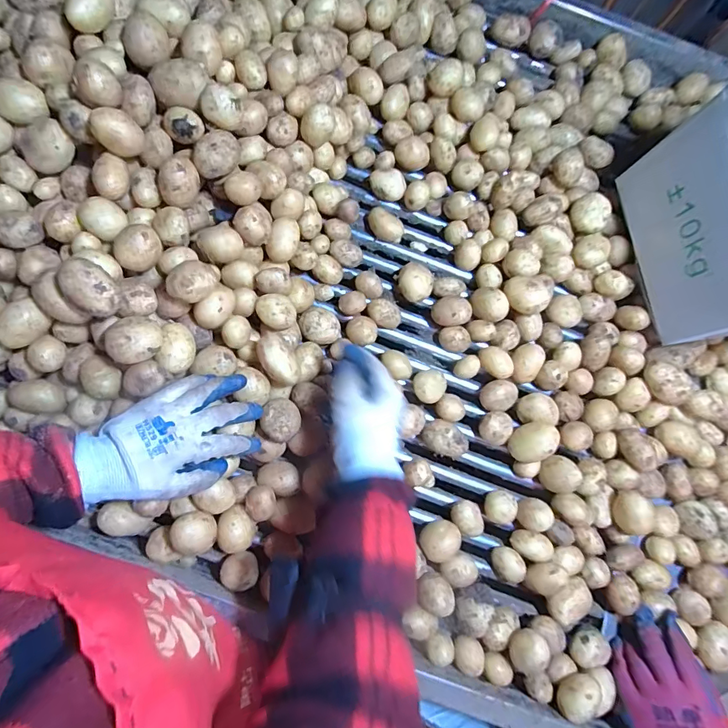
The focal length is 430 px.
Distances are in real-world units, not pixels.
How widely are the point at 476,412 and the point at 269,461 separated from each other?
11.06 inches

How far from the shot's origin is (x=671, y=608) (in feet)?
1.754

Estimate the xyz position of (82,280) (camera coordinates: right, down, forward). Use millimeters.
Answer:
(-270, -80, 396)

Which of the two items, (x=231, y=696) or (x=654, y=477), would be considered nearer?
(x=231, y=696)

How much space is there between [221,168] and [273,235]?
0.307 ft

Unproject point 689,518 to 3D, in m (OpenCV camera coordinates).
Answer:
(0.410, 0.196, 0.573)

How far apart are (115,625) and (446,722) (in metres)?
0.436

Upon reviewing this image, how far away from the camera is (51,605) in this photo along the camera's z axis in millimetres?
213

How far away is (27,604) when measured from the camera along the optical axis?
0.209 m

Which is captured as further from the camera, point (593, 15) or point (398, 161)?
point (593, 15)

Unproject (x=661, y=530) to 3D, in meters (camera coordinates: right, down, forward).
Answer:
(0.370, 0.208, 0.565)

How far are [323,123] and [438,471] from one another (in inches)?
18.40

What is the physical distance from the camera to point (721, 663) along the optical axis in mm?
526

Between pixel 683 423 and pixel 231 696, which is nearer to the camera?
pixel 231 696

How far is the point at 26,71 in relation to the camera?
0.440 m

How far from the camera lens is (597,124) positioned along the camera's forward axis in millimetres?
679

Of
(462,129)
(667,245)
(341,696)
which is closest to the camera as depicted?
(341,696)

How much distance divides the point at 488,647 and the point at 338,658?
0.911 feet

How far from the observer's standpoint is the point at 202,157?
46.9 centimetres

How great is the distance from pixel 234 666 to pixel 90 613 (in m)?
0.238

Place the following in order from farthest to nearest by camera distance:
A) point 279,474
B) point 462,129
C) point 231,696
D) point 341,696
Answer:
point 462,129 > point 279,474 > point 231,696 > point 341,696

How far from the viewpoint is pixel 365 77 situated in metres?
0.609

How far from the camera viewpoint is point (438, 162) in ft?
2.030
